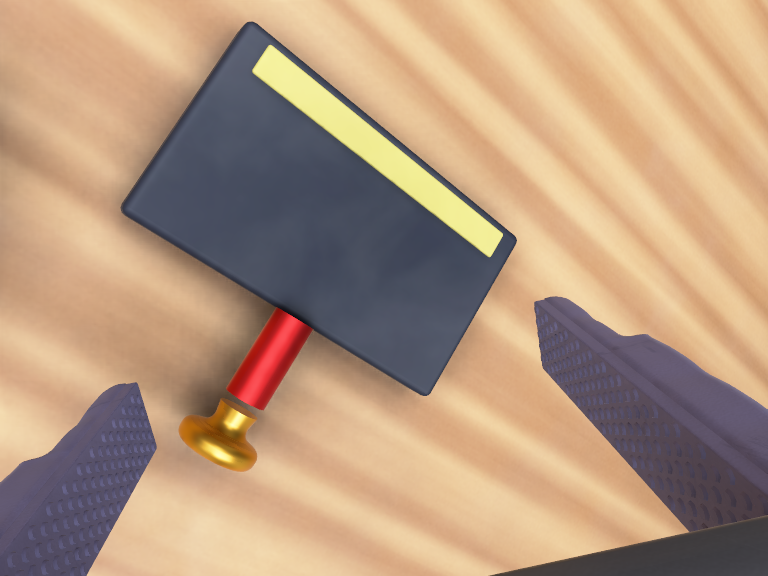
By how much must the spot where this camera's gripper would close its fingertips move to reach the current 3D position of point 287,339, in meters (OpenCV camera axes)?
(-0.021, -0.010, 0.018)

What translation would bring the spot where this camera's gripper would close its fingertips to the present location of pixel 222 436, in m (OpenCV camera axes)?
(-0.043, 0.023, 0.010)

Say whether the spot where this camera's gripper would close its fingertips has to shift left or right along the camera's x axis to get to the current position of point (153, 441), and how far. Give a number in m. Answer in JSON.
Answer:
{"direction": "left", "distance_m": 0.062}

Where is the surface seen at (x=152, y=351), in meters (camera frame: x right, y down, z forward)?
(-0.085, 0.023, 0.232)

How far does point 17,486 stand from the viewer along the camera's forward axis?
142 mm

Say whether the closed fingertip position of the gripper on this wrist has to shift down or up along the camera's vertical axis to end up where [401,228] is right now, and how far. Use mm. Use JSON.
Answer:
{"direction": "up", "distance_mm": 52}

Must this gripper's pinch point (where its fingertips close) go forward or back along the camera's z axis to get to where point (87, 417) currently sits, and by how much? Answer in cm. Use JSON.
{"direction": "back", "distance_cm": 2.9}

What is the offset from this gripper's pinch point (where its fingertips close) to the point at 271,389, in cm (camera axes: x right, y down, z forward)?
(-2.7, 0.8, 1.9)

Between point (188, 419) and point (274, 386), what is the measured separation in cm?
3.1

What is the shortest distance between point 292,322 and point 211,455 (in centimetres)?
5.2

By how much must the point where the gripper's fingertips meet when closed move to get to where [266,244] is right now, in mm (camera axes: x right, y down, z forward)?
(-29, -44, 21)

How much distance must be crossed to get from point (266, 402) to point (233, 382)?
1.4 cm

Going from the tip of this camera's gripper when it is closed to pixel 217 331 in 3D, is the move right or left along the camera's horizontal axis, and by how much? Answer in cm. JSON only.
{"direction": "left", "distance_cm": 5.1}

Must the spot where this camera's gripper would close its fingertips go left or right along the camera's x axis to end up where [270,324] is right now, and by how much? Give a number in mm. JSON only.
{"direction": "left", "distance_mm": 28}

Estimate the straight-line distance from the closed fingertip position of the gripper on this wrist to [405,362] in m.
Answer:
0.055

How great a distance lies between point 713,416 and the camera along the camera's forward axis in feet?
0.384

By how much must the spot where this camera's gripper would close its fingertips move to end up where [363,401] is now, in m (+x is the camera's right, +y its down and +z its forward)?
(0.004, 0.020, 0.065)

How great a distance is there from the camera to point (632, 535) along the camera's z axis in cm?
35.0

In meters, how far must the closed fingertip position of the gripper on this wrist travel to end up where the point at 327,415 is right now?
0.064

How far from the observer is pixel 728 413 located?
0.385 feet
